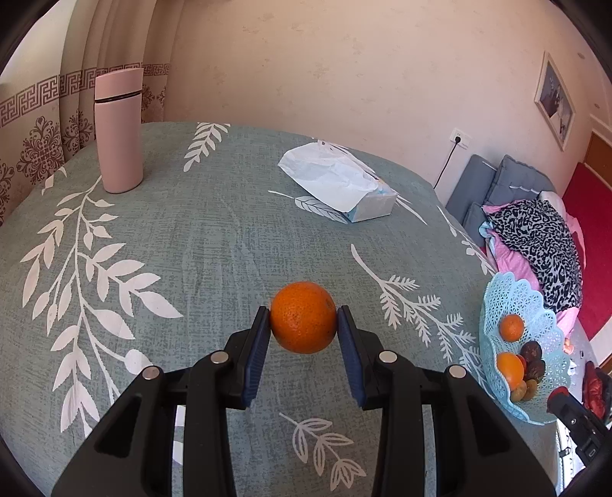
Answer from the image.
1. Is the width of the orange @ (302, 311) above 5 centimetres? Reply YES or NO.
NO
